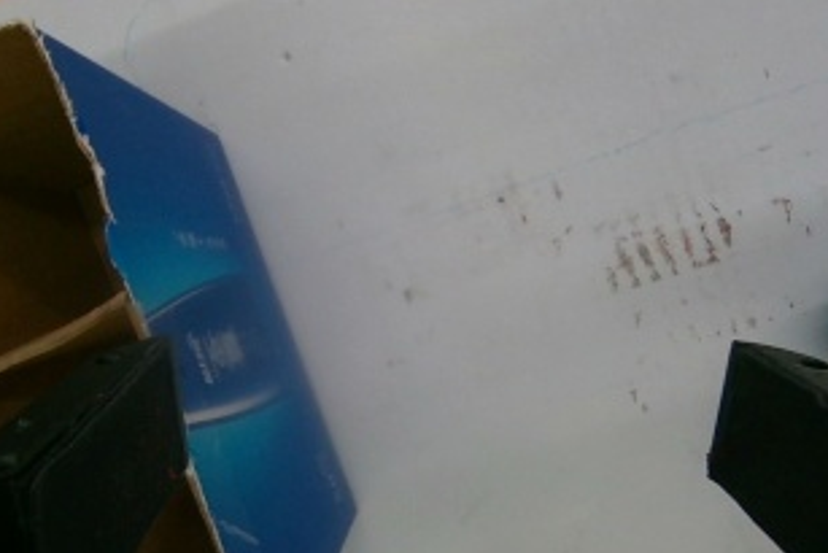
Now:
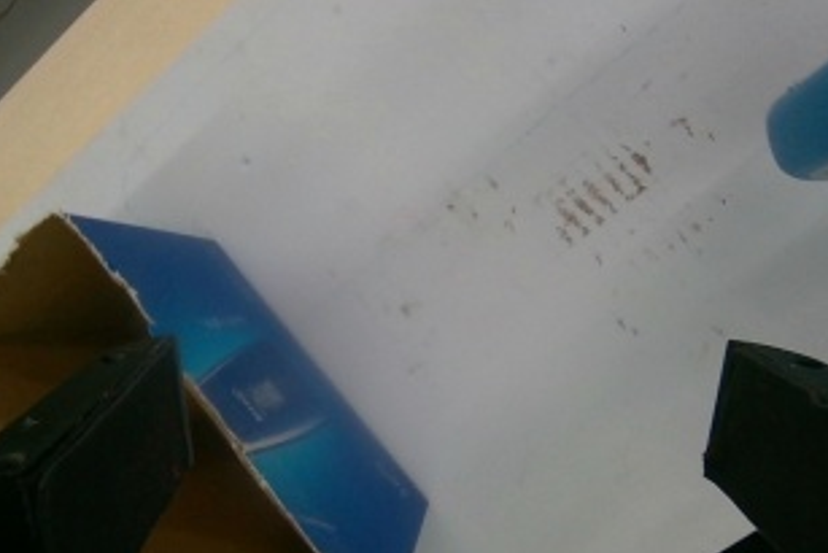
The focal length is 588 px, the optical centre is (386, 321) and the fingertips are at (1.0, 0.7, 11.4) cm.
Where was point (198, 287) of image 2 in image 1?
[181, 187]
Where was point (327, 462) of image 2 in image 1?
[267, 445]
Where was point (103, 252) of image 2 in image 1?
[75, 103]
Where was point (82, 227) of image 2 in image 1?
[56, 58]
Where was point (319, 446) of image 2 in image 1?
[264, 424]
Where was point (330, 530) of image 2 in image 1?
[250, 543]
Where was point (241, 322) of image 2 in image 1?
[220, 248]
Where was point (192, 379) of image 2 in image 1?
[146, 311]
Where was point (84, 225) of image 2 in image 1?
[61, 56]
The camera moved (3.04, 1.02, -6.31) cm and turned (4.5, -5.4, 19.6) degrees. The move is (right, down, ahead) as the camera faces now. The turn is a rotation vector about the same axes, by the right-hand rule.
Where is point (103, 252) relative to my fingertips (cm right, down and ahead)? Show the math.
Match in image 1: (75, 103)
Lens distortion: small
Corrected for the turn = (75, 103) rotated by (-4.5, 5.4, -19.6) degrees = (104, 261)
Parallax in y = 261 - 252 = 9 px, too small to triangulate
Depth by eye ≈ 27.5 cm
Right of the camera = (x - centre x) × depth / focal length = (103 - 386) × 27.5 / 588 = -13.2 cm
Down from the camera = (y - centre y) × depth / focal length = (252 - 321) × 27.5 / 588 = -3.2 cm
From the fingertips = (right, down, depth) - fingertips = (-13.2, -3.2, 27.5) - (1.0, 0.7, 11.4) = (-14.2, -3.9, 16.1) cm
Between the fingers? no
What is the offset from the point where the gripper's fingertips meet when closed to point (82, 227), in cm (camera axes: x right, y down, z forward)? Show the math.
Match in image 1: (56, 58)
Lens distortion: small
Corrected for the turn = (56, 58) rotated by (-4.5, 5.4, -19.6) degrees = (76, 229)
Parallax in x = 76 - 82 = -6 px, too small to triangulate
Depth by eye ≈ 27.4 cm
Right of the camera = (x - centre x) × depth / focal length = (82 - 386) × 27.4 / 588 = -14.2 cm
Down from the camera = (y - centre y) × depth / focal length = (227 - 321) × 27.4 / 588 = -4.4 cm
From the fingertips = (right, down, depth) - fingertips = (-14.2, -4.4, 27.4) - (1.0, 0.7, 11.4) = (-15.2, -5.1, 16.0) cm
Between the fingers? no
